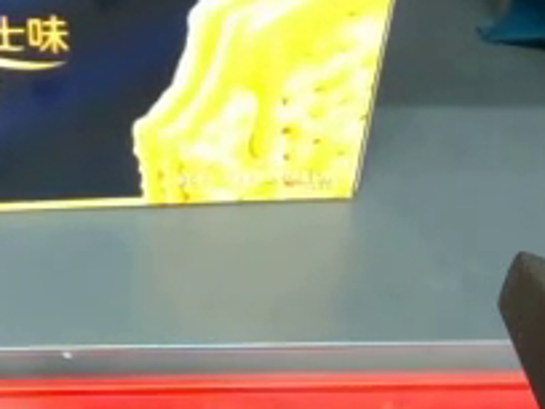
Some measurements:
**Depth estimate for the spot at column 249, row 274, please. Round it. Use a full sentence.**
The spot at column 249, row 274 sits 29 cm from the camera.

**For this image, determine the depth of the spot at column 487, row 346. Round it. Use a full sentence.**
The camera is separated from the spot at column 487, row 346 by 27 cm.

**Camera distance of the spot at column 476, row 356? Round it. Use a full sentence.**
Along the camera's viewing axis, the spot at column 476, row 356 is 27 cm out.

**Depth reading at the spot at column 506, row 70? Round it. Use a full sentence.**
In this image, the depth of the spot at column 506, row 70 is roughly 43 cm.

